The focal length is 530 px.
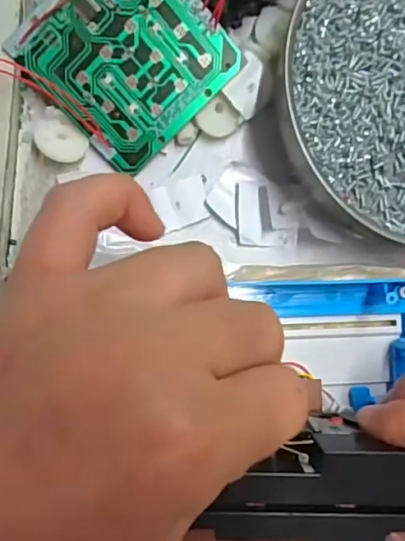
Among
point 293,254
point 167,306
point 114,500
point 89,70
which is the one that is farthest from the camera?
point 293,254

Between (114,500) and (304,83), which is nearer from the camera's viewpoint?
(114,500)

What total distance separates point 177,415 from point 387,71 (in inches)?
8.56

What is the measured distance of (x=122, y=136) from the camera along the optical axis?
0.786 ft

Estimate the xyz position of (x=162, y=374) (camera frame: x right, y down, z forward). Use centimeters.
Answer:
(-0.9, 2.2, 10.9)

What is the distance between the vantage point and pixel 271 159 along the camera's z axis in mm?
259

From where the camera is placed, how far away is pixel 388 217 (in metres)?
0.257

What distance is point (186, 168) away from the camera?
0.250 m

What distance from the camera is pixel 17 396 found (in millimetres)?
111

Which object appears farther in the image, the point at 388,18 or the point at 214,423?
the point at 388,18

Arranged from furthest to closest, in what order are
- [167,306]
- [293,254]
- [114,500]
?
1. [293,254]
2. [167,306]
3. [114,500]

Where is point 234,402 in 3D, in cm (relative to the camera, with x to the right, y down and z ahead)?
(0.7, 3.0, 11.5)

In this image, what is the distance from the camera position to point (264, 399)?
124 mm

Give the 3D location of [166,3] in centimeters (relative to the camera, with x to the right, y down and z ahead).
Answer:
(-1.5, -10.9, 23.2)

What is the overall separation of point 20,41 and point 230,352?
0.172 m

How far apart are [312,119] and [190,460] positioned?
0.186 meters

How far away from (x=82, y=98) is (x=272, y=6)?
99 mm

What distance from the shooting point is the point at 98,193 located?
0.492 ft

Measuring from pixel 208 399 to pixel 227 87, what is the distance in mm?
170

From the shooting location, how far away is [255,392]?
12.3cm

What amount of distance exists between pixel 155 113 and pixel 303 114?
0.217ft

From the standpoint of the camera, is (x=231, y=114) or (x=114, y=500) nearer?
(x=114, y=500)

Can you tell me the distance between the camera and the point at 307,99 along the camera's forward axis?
0.249 metres
